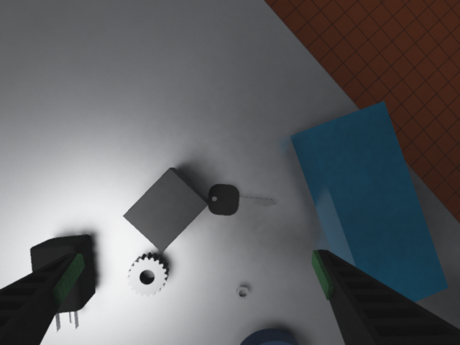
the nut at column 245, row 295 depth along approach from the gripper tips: 8.8 cm
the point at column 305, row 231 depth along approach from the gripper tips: 11.1 cm
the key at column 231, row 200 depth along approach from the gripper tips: 11.4 cm
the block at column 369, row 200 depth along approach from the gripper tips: 8.3 cm
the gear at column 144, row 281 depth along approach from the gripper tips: 8.3 cm
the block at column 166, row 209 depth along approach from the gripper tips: 8.0 cm
